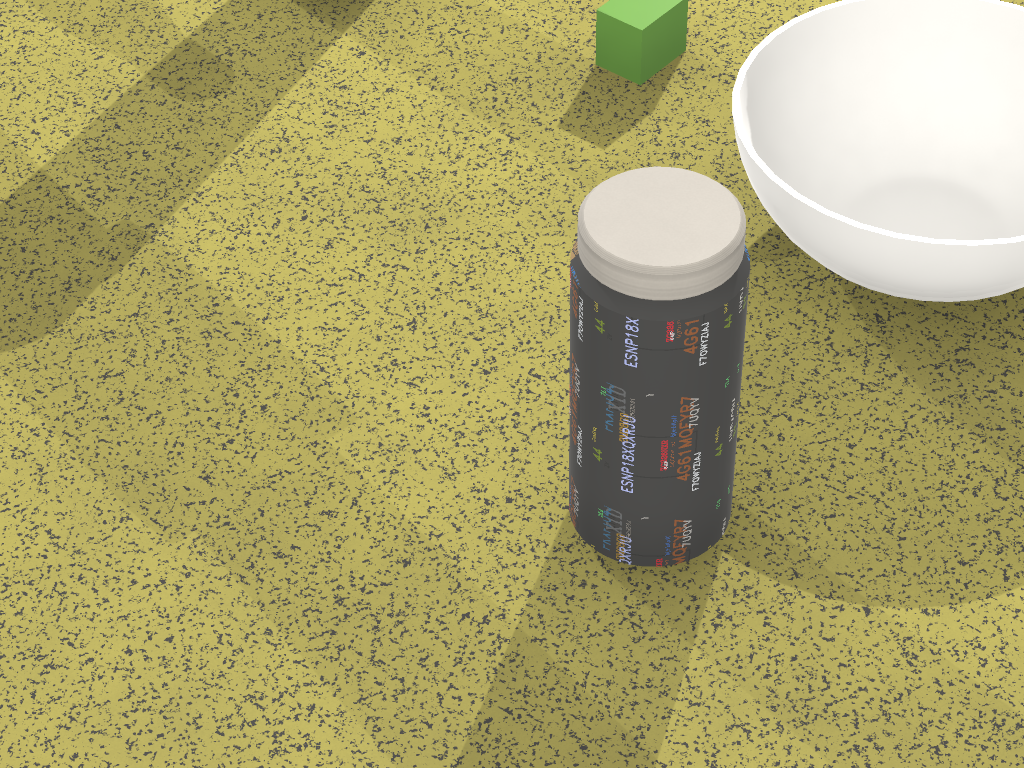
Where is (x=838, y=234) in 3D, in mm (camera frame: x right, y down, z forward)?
(128, -59, 881)

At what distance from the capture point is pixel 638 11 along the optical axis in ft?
3.42

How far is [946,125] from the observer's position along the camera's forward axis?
100.0cm

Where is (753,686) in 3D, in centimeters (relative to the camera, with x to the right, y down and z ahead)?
(8.6, 10.7, 79.3)

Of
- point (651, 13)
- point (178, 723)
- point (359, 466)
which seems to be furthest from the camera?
point (651, 13)

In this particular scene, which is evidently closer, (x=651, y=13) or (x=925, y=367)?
(x=925, y=367)

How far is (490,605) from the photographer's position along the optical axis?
2.696 feet

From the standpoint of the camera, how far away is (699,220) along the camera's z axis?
0.75 metres

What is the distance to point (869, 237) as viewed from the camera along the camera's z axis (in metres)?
0.87

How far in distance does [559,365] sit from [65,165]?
0.26 m

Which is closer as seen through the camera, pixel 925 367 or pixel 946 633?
pixel 946 633

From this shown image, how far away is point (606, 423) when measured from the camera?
0.78 meters

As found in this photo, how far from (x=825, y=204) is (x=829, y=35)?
7.6cm

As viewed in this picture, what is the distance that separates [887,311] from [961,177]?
3.65 inches

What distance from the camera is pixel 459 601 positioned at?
0.82 metres

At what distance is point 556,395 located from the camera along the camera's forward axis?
0.90m

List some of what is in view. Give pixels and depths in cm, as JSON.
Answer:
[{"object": "block", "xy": [640, 36], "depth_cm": 103.3}, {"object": "jar", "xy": [656, 364], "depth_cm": 75.6}]

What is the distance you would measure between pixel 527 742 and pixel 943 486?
0.20m
